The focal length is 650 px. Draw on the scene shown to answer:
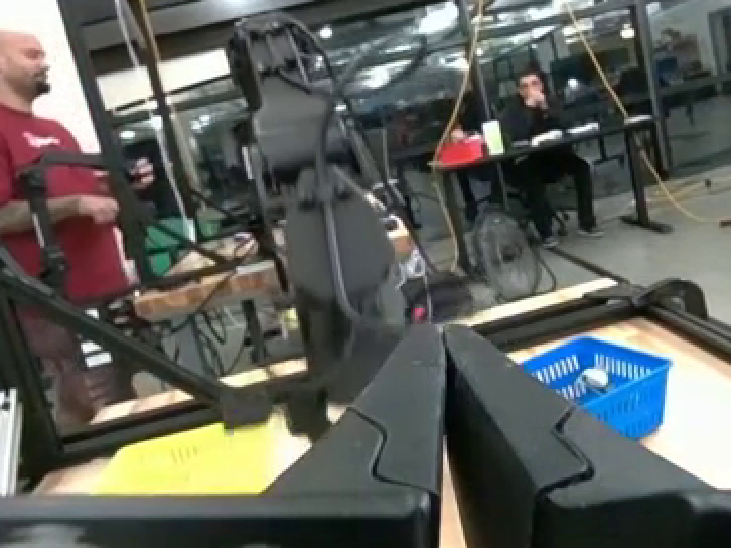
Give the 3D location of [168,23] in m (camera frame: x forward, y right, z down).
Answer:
(4.182, -1.259, -1.606)

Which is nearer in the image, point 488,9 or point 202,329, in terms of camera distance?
point 202,329

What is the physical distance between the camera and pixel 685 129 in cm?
437.5

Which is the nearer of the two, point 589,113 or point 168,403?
point 168,403

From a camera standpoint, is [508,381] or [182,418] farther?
[182,418]

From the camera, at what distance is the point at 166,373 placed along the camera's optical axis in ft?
2.520

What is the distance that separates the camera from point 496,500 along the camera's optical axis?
77 mm

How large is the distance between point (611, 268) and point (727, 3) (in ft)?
6.714

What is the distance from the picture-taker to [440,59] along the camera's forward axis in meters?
4.237

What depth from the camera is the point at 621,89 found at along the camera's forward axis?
14.096ft

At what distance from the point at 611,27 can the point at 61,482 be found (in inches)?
173.85

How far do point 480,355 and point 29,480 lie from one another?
2.635 ft

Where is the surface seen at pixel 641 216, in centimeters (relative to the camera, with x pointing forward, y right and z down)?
(462.5, 198.8, -41.3)

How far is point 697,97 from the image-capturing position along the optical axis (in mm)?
4328

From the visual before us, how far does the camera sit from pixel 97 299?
1.947 m

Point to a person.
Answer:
(53,210)

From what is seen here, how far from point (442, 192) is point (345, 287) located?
3994 mm

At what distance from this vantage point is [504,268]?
379.5 centimetres
